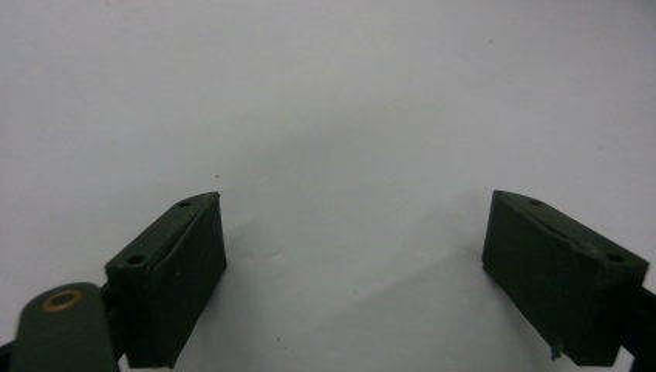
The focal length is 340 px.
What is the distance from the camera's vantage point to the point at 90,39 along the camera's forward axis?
15.6cm

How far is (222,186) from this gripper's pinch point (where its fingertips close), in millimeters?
48

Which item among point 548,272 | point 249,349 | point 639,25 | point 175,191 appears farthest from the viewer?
point 639,25

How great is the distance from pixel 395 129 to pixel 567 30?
0.107 metres

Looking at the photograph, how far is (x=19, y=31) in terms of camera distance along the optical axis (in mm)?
158

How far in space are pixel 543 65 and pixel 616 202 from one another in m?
0.068

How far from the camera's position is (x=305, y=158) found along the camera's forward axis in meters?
0.123

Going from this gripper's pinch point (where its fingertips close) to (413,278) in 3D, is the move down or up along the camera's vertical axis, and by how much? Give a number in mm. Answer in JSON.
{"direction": "down", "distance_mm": 21}

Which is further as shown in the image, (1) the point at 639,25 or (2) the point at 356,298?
(1) the point at 639,25

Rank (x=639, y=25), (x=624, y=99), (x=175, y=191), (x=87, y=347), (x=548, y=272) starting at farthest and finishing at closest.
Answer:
(x=639, y=25) > (x=624, y=99) > (x=175, y=191) > (x=548, y=272) > (x=87, y=347)

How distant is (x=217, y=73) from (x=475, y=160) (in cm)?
11.1

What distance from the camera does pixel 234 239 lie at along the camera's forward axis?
0.356ft

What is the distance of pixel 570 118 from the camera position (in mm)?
133

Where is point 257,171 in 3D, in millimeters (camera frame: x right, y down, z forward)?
(-25, -5, 121)

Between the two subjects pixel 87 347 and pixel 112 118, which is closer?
pixel 87 347

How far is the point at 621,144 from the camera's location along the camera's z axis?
126 millimetres

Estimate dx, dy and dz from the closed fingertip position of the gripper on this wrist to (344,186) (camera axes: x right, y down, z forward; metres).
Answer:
(-0.004, -0.007, 0.004)

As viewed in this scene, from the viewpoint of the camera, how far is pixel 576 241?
0.062 meters

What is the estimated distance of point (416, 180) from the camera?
119mm

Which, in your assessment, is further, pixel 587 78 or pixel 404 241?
pixel 587 78

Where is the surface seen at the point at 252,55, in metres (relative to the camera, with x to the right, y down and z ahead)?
(-0.034, -0.059, 0.151)

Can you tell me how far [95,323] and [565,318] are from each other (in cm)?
8.1

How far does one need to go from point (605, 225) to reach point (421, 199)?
6.1 cm

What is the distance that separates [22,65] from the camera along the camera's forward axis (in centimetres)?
14.7

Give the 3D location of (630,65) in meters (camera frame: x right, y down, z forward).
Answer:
(0.133, -0.053, 0.147)

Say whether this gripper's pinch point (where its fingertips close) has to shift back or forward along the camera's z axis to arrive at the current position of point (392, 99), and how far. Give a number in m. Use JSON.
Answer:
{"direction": "forward", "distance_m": 0.024}

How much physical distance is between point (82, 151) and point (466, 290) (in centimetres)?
14.3
